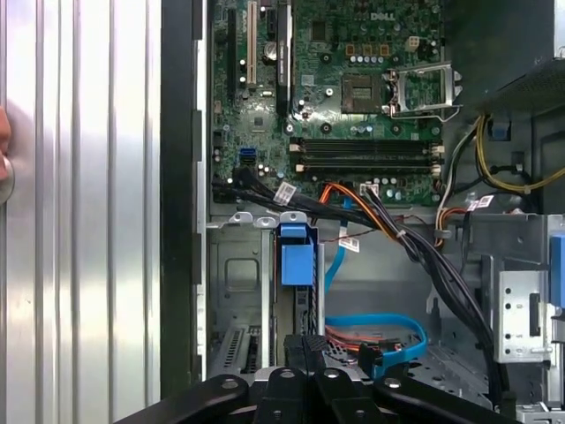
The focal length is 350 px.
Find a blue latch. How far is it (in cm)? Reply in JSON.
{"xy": [558, 240], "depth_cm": 22.4}
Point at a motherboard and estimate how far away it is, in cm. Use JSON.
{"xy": [306, 101], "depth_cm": 37.2}
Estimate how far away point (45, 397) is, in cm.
37.9
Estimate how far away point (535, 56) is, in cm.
25.1
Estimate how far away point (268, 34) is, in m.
0.366
